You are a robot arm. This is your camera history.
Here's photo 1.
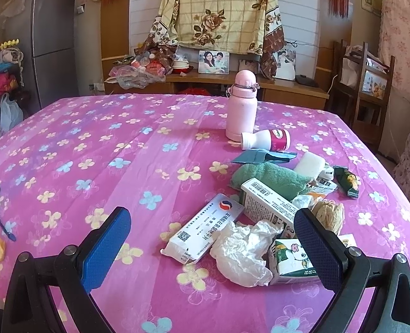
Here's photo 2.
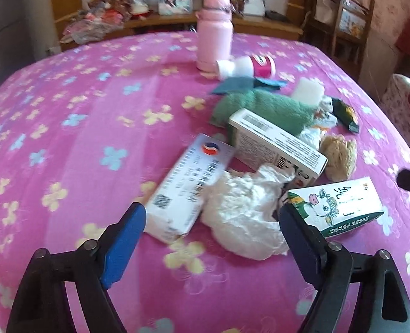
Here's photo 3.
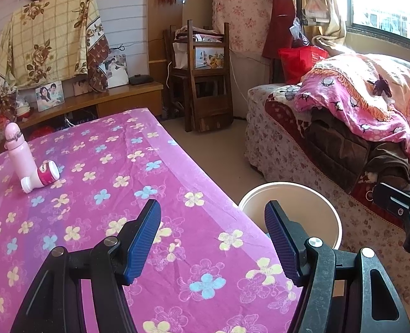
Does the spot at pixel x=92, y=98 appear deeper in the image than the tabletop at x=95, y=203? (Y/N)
Y

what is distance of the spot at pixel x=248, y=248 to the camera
26.4 centimetres

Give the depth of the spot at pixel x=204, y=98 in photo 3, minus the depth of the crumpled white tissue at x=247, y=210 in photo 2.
130.6 centimetres

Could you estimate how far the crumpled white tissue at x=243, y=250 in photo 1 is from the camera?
20.0 centimetres

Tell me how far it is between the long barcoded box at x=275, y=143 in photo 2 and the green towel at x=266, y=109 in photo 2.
5.0 centimetres

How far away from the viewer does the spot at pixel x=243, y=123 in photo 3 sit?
173.7 centimetres

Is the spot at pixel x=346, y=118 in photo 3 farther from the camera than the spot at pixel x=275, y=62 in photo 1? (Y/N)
N

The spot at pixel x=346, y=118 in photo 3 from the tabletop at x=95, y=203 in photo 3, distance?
77.3 centimetres

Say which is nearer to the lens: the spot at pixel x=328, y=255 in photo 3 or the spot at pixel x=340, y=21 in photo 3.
the spot at pixel x=328, y=255 in photo 3

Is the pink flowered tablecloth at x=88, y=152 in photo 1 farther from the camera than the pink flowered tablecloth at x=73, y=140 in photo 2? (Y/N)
Y

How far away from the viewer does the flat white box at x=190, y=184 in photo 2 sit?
17.9 centimetres

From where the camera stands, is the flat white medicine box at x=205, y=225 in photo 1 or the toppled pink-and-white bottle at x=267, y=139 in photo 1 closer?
the flat white medicine box

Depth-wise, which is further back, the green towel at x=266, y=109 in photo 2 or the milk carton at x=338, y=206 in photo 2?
the green towel

